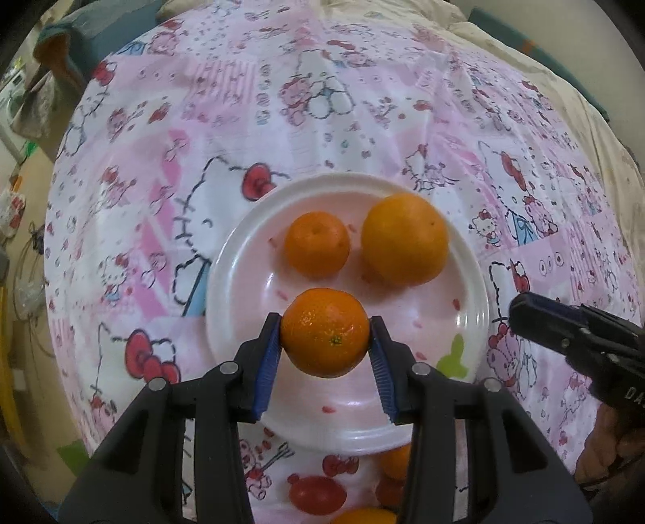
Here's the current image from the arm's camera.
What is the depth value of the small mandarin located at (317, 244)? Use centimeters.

About 15.6 cm

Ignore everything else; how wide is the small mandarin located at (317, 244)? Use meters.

About 0.044 m

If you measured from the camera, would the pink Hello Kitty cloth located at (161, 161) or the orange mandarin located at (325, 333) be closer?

The orange mandarin

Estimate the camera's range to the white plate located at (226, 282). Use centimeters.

About 14.8 cm

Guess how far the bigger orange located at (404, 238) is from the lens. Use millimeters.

About 148 mm

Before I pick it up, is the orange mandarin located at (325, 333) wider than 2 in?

No

